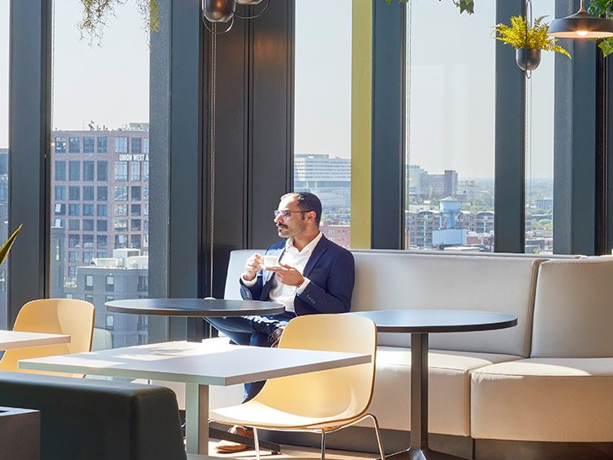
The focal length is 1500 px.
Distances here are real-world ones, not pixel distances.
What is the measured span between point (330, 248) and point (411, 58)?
3.51 meters

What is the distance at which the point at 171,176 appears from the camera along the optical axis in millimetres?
7646

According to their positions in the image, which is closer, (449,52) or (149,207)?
(149,207)

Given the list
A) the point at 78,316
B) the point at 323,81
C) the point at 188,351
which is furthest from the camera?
the point at 323,81

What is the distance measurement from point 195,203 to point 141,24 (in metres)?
0.93

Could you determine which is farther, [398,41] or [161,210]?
[398,41]

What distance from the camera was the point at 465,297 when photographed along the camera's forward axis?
22.2ft

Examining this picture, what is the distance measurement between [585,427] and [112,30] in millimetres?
3048

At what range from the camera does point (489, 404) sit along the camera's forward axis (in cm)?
611

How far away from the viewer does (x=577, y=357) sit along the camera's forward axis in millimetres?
6437

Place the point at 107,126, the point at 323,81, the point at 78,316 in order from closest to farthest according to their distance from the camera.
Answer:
the point at 78,316 → the point at 107,126 → the point at 323,81

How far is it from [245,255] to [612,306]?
1.89 meters

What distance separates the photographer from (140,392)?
343 centimetres

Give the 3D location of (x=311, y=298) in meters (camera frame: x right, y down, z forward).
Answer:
(0.02, 0.27, 6.13)

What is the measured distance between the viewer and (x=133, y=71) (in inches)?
298

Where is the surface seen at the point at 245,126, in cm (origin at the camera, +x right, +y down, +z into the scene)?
(-31, -54, 781)

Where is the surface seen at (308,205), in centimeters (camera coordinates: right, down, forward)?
(1, -10, 627)

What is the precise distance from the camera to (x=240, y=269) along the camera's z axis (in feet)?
24.2

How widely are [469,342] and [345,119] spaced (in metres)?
2.61

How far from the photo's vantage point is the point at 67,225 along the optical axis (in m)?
7.26

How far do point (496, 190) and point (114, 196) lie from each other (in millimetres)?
3631

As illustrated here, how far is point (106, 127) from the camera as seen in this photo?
24.5 feet

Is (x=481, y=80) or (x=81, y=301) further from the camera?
(x=481, y=80)
